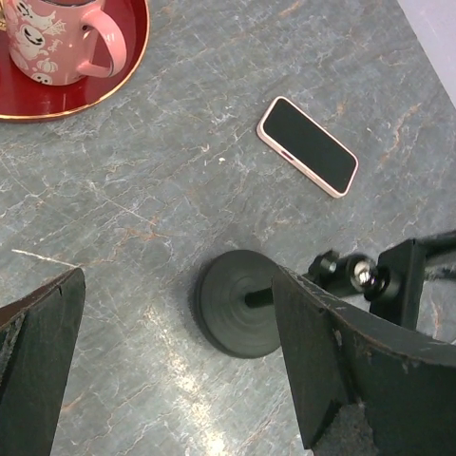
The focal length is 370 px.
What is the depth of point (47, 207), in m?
0.371
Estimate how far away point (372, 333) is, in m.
0.081
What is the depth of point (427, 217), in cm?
56.3
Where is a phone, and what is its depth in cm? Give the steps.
Position in the image: (285, 128)
Opposite edges: (266, 112), (351, 182)
Size in pixels = sqrt((351 - 266)**2 + (182 - 112)**2) = 110 px
True size ~ 15.2 cm
Depth = focal length * true size / size in pixels = 370 * 15.2 / 110 = 51.1 cm
